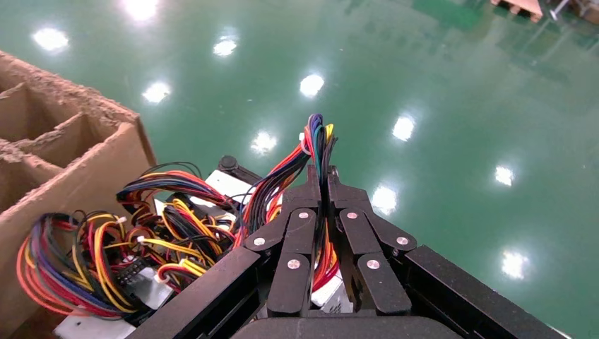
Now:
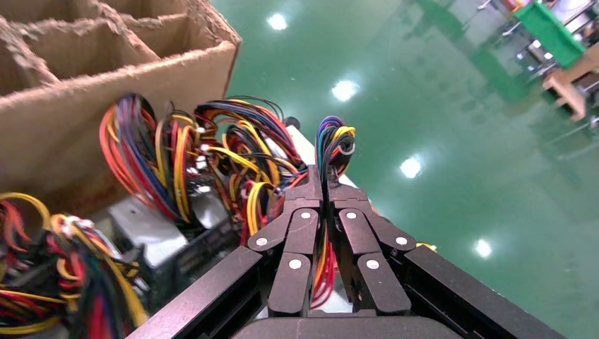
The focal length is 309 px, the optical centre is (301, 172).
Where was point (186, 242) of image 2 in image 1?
[136, 331]
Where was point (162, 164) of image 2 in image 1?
[83, 274]
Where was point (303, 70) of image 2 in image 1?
[259, 86]
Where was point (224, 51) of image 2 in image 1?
[123, 134]
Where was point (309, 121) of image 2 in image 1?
[284, 134]
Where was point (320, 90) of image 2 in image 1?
[286, 97]
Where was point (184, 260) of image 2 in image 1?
out of view
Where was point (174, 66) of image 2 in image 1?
[75, 171]
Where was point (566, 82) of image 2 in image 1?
out of view
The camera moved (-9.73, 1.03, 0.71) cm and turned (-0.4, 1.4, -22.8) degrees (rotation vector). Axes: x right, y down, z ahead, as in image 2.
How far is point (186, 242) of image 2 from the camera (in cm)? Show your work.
Match in image 1: (136, 331)
Lens distortion: small
Without the rotation = (136, 331) rotated by (0.4, -1.4, 22.8) degrees = (78, 252)
Disparity in x = 78 − 186 = -108 px
Pixels from centre = 78 − 301 = -223 px
Depth = (focal length × move right − pixels from centre × move ahead) / disparity = (309 × (-9.73) − (-223) × 0.71) / (-108) = (-3006.57 − (-158.33)) / (-108) = -2848.24 / (-108) = 26.4 cm
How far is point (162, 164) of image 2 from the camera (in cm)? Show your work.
Match in image 1: (83, 274)
Lens distortion: small
Without the rotation = (83, 274) rotated by (0.4, -1.4, 22.8) degrees = (49, 178)
Disparity in x = 49 − 162 = -113 px
Pixels from centre = 49 − 301 = -252 px
Depth = (focal length × move right − pixels from centre × move ahead) / disparity = (309 × (-9.73) − (-252) × 0.71) / (-113) = (-3006.57 − (-178.92)) / (-113) = -2827.65 / (-113) = 25.0 cm
